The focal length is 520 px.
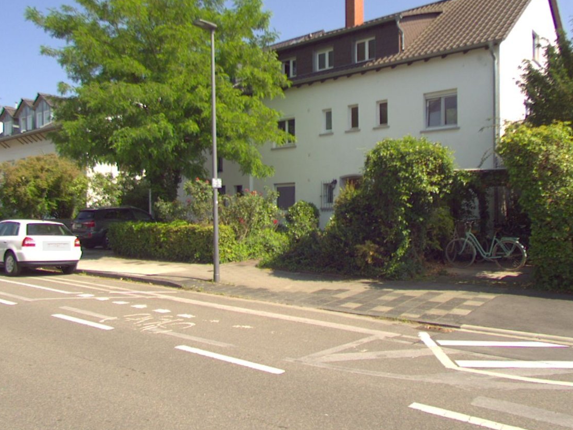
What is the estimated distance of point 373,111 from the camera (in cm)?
1861

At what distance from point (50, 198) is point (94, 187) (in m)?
2.27

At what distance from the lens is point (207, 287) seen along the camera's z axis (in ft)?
38.1

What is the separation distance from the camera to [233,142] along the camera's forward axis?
56.3ft

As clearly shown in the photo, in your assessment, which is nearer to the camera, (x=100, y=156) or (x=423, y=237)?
(x=423, y=237)

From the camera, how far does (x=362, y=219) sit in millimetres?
12892

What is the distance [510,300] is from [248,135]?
11.5 metres

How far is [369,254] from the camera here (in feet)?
38.3

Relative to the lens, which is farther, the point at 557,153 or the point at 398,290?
the point at 398,290

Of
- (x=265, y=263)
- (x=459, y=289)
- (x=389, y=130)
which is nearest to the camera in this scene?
(x=459, y=289)

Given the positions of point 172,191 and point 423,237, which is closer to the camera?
point 423,237

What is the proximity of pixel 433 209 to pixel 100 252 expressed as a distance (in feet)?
49.1

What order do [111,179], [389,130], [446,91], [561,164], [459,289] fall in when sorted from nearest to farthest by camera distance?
[561,164], [459,289], [446,91], [389,130], [111,179]

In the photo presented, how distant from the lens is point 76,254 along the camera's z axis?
44.9 ft

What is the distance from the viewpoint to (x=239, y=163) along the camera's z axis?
1836 cm

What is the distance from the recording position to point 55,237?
45.0 ft

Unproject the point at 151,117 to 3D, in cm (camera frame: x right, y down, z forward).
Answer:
(-457, -321, 1746)

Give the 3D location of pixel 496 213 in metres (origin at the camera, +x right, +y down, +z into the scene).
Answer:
(6.43, -0.06, 15.90)

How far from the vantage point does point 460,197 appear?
11423 mm

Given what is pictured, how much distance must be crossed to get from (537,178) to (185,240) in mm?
10067

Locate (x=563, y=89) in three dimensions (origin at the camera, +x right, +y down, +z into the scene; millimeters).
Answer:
(6311, -2779, 11803)

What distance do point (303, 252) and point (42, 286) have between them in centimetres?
618

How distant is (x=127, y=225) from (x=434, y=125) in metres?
11.1
